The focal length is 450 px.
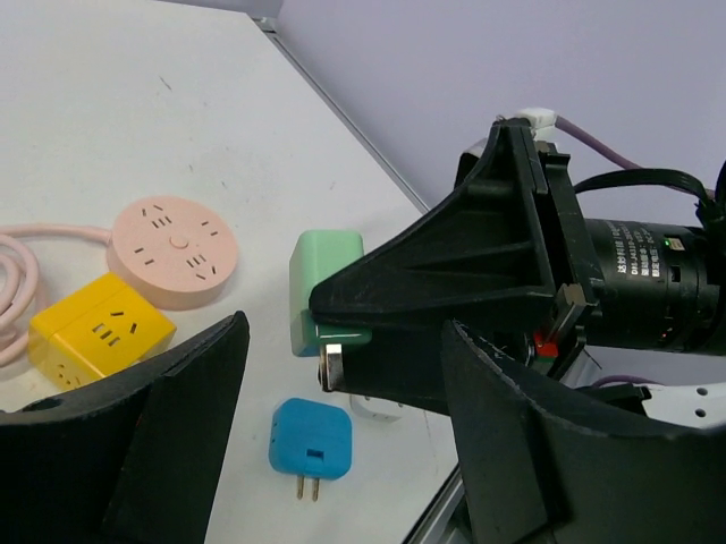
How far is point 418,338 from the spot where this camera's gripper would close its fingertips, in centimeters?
6.5

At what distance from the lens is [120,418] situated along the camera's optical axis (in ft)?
0.237

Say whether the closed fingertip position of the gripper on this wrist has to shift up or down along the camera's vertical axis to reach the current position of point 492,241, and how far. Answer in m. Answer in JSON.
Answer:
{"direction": "up", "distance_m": 0.030}

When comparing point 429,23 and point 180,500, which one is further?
point 429,23

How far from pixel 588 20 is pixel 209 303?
534 millimetres

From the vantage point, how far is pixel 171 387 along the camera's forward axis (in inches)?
3.60

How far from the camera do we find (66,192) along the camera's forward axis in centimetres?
37.2

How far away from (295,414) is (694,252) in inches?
11.09

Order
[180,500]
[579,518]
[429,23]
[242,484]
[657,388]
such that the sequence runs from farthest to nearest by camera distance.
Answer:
[429,23], [657,388], [242,484], [180,500], [579,518]

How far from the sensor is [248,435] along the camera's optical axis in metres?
0.339

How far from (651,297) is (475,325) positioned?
78mm

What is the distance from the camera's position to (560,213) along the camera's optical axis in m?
0.168

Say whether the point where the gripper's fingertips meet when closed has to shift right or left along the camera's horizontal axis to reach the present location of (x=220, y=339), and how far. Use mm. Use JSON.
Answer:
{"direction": "left", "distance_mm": 33}

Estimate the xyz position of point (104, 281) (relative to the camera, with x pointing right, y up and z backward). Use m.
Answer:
(-0.166, -0.004, -0.286)

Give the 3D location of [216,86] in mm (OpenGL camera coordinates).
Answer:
(-187, 243, -568)

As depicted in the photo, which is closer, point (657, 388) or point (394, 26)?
point (657, 388)

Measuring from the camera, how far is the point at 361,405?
0.392 meters

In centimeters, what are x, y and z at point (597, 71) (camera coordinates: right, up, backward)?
(28.5, 24.6, -53.2)

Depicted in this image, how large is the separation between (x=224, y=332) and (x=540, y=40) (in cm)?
59.5

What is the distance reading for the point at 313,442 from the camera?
34.6 cm

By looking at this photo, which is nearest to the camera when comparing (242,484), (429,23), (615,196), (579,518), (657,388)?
(579,518)

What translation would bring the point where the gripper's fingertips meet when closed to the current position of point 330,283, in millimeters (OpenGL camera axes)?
(-5, 15, -8)

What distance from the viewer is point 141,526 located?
0.080 m

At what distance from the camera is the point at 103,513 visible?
0.228 ft

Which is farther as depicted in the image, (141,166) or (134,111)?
(134,111)

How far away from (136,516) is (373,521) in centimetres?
31.7

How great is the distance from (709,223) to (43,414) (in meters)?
0.230
